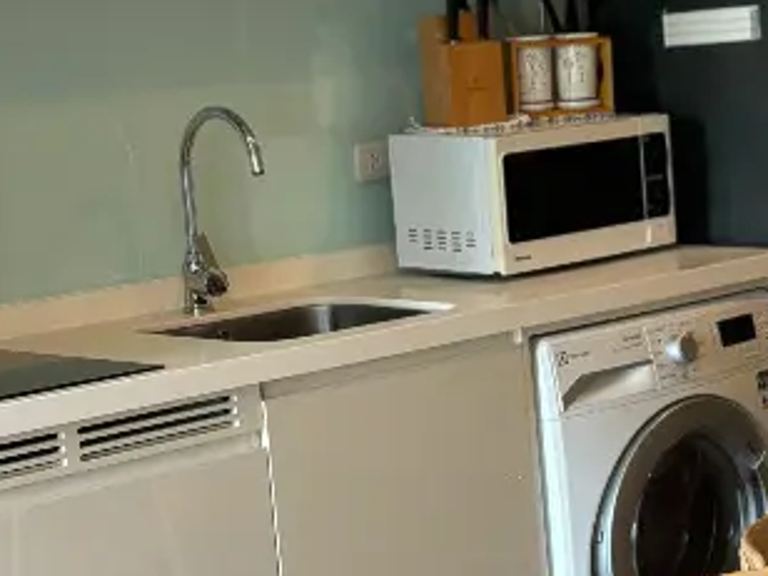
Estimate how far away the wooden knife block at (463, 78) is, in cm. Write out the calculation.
Endpoints: (439, 15), (439, 128)
Physical size ≈ 21.0 cm
Size in pixels = 128 - 15 = 113 px
Focal length ≈ 1990 px
Distance from the camera = focal length · physical size / size in pixels = 1990 · 21.0 / 113 = 369.8 cm
